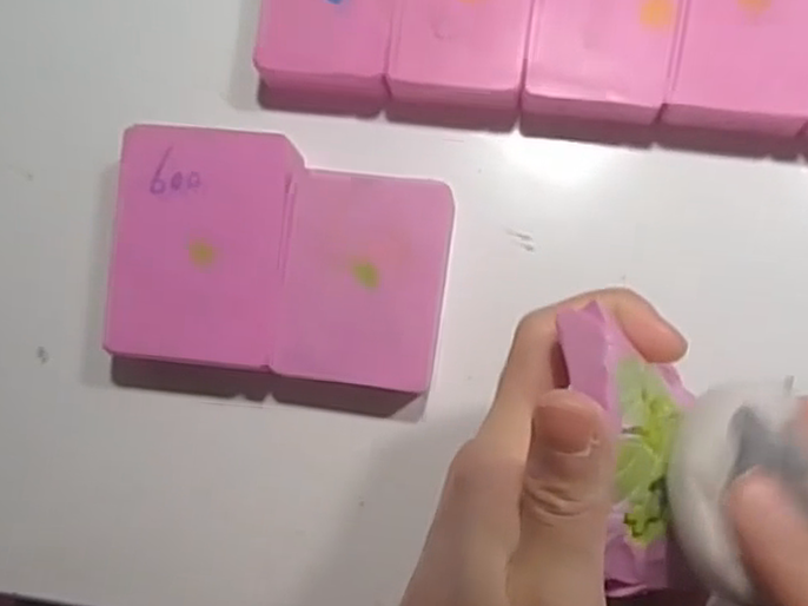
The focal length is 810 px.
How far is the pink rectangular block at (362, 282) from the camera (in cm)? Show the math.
Edge pixels: (382, 176), (352, 386)
True size ≈ 7.1 cm
Size in pixels = √((382 − 352)² + (386 − 176)²) = 212 px
Depth = focal length × true size / size in pixels = 810 × 7.1 / 212 = 27.1 cm
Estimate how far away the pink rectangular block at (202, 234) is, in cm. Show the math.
Edge pixels: (215, 128), (190, 365)
True size ≈ 8.1 cm
Size in pixels = √((215 − 190)² + (365 − 128)²) = 238 px
Depth = focal length × true size / size in pixels = 810 × 8.1 / 238 = 27.6 cm
